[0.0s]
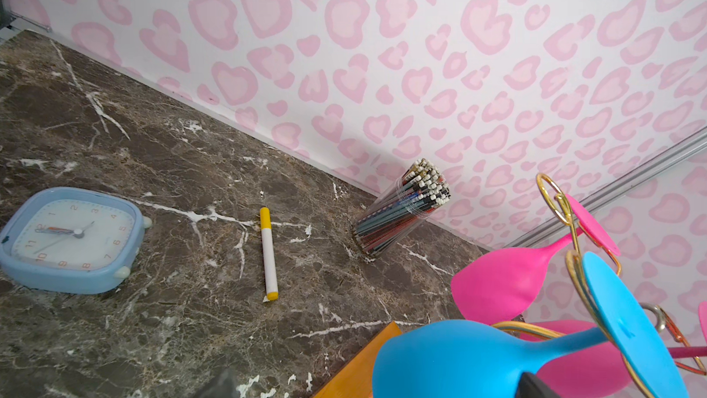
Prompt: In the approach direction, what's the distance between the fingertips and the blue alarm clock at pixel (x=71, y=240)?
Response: about 0.181m

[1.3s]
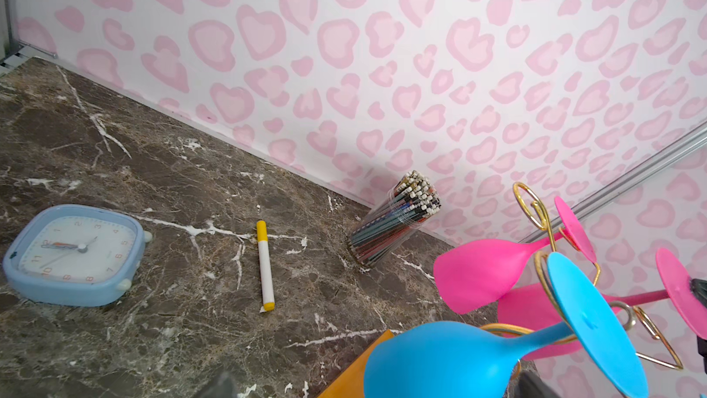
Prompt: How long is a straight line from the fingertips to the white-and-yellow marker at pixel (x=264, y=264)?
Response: about 0.380m

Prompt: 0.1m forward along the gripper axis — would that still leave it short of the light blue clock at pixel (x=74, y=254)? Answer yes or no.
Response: yes

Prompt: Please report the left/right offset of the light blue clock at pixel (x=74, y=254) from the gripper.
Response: left by 0.293m

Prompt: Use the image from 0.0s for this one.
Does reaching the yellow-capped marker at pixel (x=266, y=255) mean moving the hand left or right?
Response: left

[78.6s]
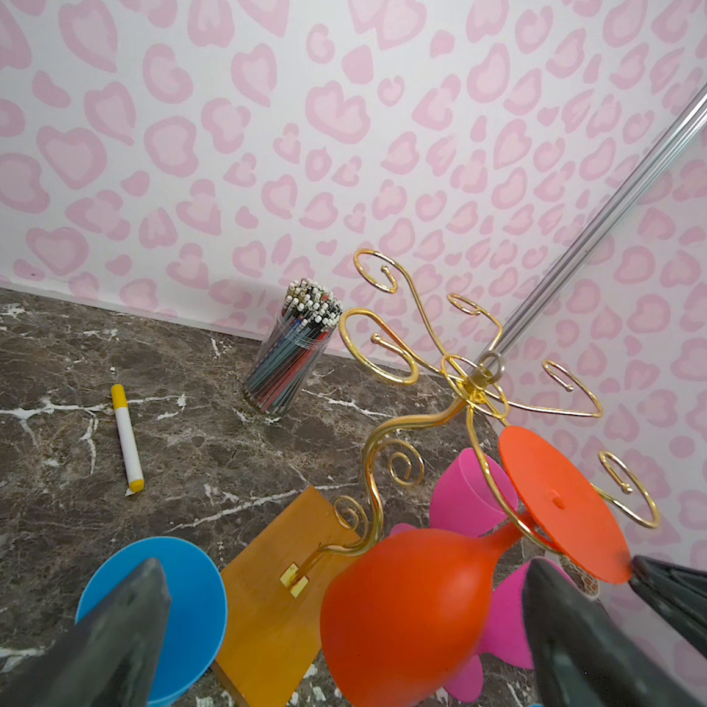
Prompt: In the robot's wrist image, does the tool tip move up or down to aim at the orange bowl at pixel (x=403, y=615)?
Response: down

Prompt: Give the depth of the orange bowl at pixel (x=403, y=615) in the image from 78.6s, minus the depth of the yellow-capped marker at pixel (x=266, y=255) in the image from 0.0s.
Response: -0.201m

